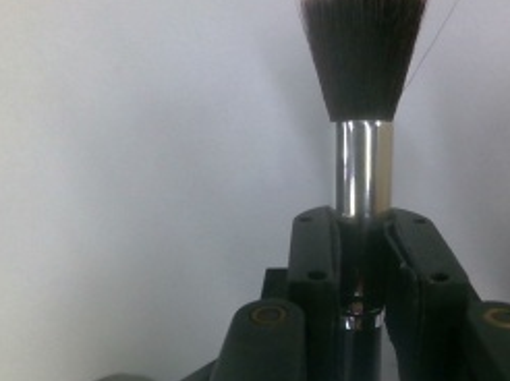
Can I get the width of the silver ferrule at (x=363, y=170)? Give it in millimeters.
10 millimetres
length the silver ferrule at (x=363, y=170) please
Give it in millimeters.
18 millimetres
Find the real distance, not the image one, between the makeup brush at (x=363, y=7) and the silver ferrule at (x=363, y=170). Give it in millimeters.
28 millimetres
The silver ferrule at (x=363, y=170) is how far from the camera? Give it in millimeters.
83 millimetres
